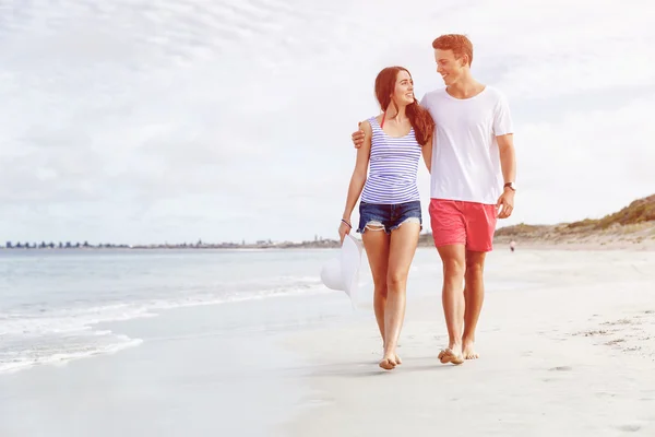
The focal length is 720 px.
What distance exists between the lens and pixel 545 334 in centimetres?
559

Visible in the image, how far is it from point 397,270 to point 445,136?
89 cm

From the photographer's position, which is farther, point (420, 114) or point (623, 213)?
point (623, 213)

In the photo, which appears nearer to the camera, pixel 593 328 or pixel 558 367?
pixel 558 367

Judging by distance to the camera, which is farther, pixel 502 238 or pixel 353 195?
pixel 502 238

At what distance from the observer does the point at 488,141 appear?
14.7 feet

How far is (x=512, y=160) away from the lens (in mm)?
4480

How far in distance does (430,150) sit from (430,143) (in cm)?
5

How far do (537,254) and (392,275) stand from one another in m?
33.0

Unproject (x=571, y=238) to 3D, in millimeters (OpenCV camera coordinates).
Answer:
(17665, 1462, 52156)

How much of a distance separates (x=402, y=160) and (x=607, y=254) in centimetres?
2458

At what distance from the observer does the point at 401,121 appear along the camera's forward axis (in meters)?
4.43

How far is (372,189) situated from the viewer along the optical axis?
4.37 m

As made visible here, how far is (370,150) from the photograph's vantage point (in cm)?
446

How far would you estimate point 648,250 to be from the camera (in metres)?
27.1

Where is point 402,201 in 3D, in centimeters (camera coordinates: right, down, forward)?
(45, -10, 431)

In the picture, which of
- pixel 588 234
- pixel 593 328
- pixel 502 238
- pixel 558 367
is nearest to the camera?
pixel 558 367

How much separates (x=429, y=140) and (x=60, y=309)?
947 cm

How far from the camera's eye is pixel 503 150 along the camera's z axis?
4.47 m

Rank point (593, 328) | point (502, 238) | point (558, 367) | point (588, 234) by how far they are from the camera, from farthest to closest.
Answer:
point (502, 238) > point (588, 234) > point (593, 328) > point (558, 367)

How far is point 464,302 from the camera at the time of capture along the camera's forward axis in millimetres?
4578

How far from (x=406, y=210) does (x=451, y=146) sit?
0.52m

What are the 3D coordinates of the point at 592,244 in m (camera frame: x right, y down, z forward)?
(15.18, 1.47, 41.31)
